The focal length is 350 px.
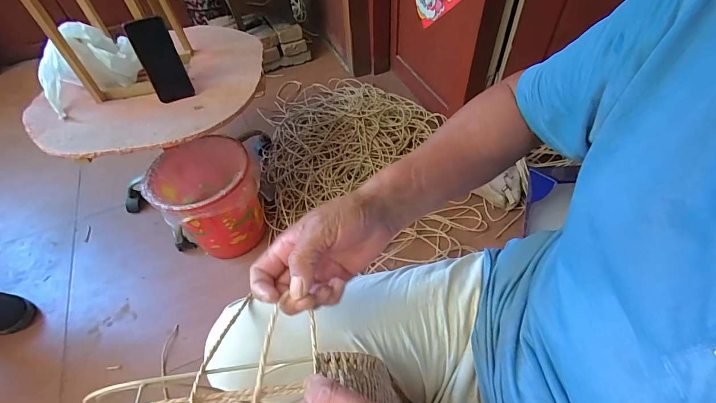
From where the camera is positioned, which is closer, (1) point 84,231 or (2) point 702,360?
(2) point 702,360

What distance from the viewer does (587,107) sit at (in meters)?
0.321

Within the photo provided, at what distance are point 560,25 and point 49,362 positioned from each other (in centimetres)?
144.1

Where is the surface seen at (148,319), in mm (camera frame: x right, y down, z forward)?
(-528, 296, 894)

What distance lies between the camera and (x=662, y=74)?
0.245 meters

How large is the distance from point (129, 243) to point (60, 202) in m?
0.318

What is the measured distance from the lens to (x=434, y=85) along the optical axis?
1.313 meters

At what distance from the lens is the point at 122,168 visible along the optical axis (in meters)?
1.159

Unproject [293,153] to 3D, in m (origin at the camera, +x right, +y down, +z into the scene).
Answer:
(-0.211, -0.157, 1.156)

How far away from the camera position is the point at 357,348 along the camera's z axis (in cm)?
38.0

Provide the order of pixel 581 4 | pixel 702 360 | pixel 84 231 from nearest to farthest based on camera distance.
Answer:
pixel 702 360
pixel 581 4
pixel 84 231

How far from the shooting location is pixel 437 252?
0.945m

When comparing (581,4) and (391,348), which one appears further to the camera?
(581,4)

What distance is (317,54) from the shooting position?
1.581 m

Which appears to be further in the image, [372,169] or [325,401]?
[372,169]

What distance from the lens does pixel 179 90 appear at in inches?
30.86

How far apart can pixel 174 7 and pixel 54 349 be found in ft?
4.432

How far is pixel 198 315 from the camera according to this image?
35.31 inches

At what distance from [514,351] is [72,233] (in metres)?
1.237

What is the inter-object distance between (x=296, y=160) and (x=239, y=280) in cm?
40.2

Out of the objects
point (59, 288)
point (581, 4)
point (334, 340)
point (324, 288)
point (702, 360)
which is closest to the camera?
point (702, 360)

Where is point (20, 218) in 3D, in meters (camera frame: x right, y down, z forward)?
(-1.051, 0.054, 1.104)

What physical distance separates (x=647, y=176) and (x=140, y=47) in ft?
2.739
